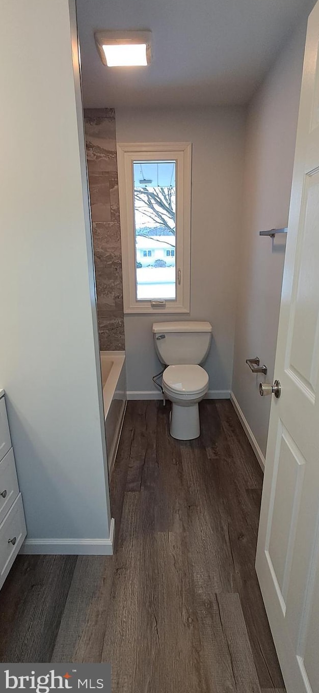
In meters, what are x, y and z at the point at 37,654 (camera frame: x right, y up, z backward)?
(-0.43, -1.08, -1.23)

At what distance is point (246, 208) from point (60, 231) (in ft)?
5.77

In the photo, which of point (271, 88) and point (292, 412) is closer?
point (292, 412)

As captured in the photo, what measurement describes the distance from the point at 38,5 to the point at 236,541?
7.15 feet

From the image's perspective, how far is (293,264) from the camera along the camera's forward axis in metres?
1.06

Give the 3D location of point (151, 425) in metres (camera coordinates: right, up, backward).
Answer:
(-0.06, -0.62, -2.77)

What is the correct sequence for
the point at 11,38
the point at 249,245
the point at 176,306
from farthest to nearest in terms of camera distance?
the point at 176,306, the point at 249,245, the point at 11,38

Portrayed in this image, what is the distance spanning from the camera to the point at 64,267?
1.26m

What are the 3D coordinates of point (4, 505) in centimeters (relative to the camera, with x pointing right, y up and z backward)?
(-62, -63, -139)

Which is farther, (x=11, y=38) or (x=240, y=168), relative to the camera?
(x=240, y=168)

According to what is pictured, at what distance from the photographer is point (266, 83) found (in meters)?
2.03

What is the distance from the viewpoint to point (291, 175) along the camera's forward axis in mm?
1693

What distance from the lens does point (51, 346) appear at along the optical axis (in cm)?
134

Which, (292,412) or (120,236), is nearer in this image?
(292,412)

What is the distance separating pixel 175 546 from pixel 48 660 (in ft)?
2.18

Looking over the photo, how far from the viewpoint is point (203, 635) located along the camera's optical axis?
4.25 feet

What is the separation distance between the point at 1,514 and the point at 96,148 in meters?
2.43

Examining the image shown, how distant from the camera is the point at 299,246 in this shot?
102 centimetres

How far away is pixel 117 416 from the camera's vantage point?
8.43 feet

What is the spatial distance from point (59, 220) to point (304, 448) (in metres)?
1.07

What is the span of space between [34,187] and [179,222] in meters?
1.69

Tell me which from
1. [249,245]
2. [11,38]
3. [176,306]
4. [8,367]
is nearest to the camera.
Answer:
[11,38]

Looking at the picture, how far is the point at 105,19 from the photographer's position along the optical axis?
1.51 meters
